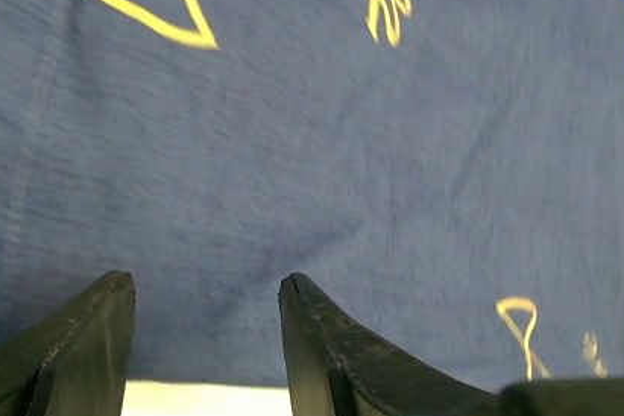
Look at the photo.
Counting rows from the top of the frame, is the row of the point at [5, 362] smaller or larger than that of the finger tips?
larger

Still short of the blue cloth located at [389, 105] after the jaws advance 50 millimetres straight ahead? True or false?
true

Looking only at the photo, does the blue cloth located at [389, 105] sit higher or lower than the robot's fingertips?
higher

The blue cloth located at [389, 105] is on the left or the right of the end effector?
right

